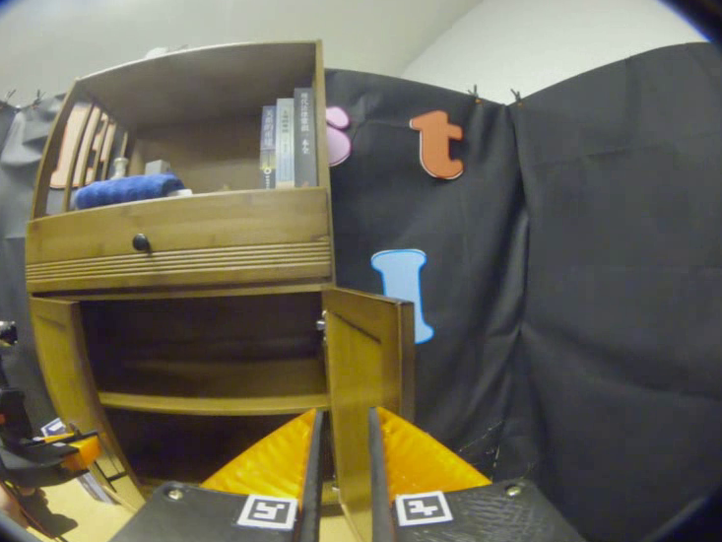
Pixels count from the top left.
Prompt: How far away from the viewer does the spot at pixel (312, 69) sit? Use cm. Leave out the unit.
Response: 64.7

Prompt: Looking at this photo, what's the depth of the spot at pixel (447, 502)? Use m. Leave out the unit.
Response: 0.061

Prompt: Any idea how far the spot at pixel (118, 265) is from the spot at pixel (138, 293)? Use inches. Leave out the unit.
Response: 2.4

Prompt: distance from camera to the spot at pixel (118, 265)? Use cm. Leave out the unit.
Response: 37.8

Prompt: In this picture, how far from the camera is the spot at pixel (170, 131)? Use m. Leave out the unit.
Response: 0.776

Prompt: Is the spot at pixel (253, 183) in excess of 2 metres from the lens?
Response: No.

